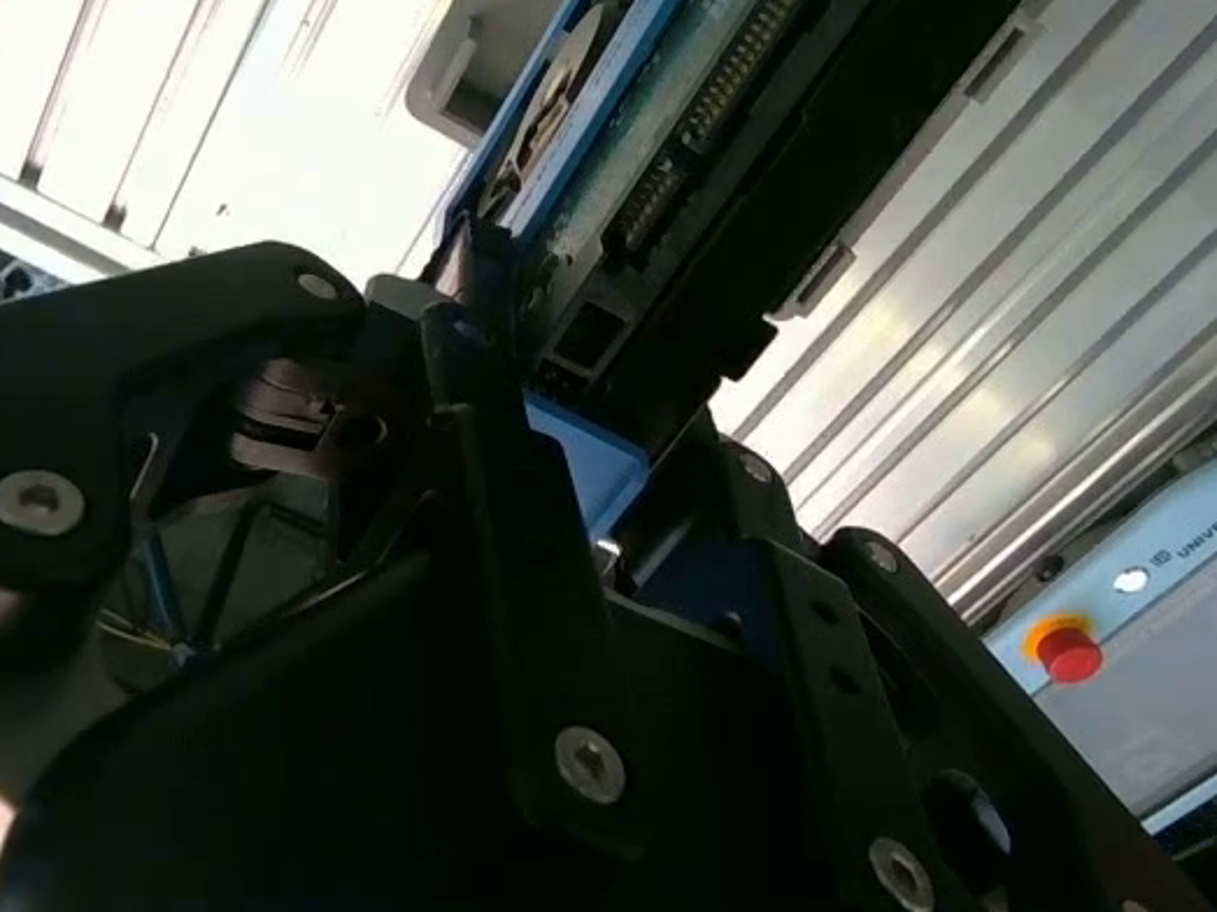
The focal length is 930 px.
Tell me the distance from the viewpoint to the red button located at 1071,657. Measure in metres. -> around 0.477 metres
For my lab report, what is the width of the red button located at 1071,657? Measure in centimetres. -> around 3.0 centimetres
